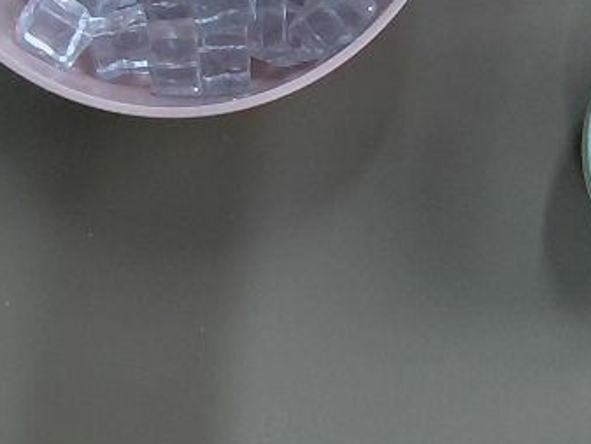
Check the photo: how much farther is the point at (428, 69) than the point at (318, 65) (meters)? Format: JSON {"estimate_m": 0.090}
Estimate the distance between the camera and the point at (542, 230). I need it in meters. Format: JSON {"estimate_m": 0.370}
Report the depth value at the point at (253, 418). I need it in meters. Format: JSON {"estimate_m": 0.371}
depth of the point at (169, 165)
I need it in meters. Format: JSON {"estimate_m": 0.373}
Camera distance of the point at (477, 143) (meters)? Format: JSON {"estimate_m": 0.371}
